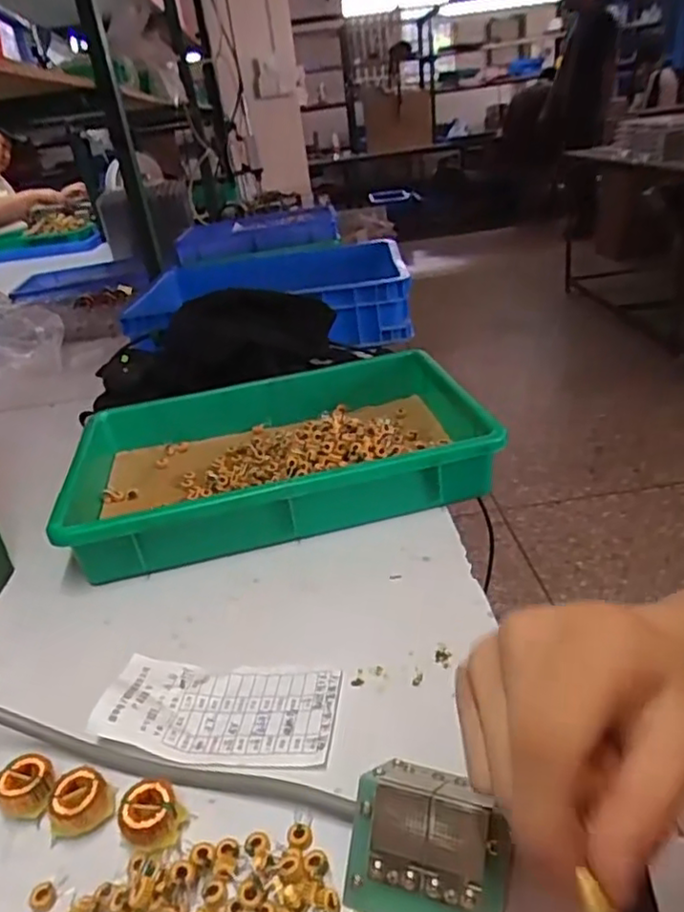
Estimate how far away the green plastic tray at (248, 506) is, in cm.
62.2
